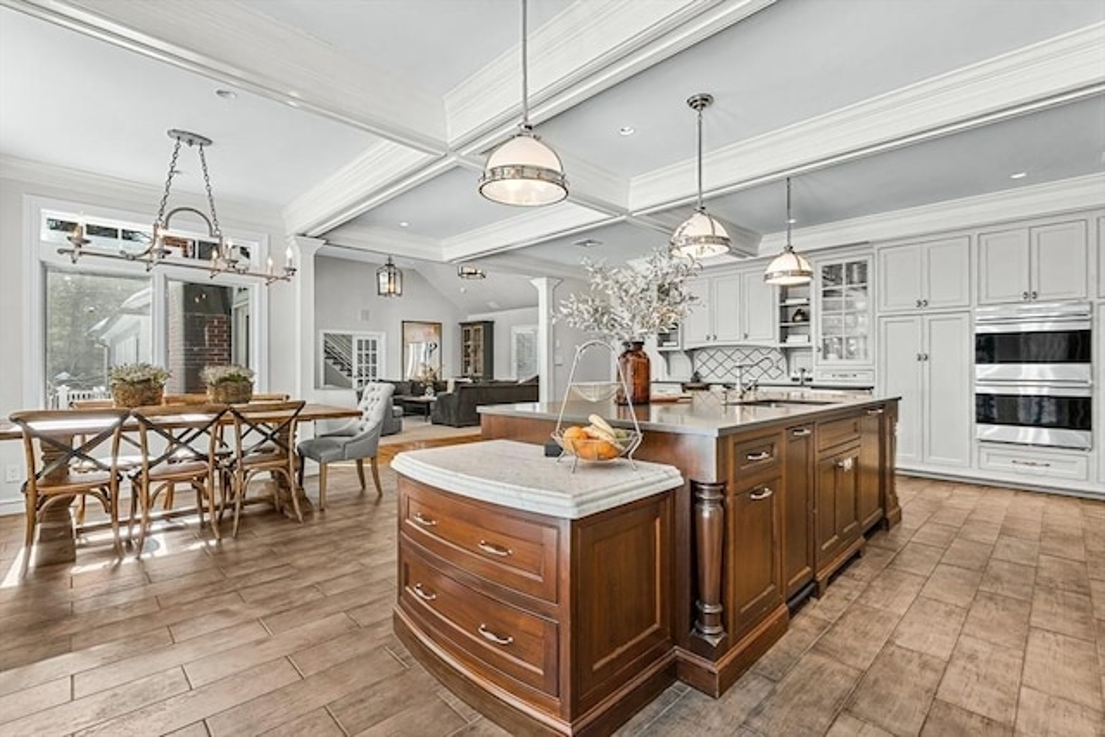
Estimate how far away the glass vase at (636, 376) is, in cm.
265.8
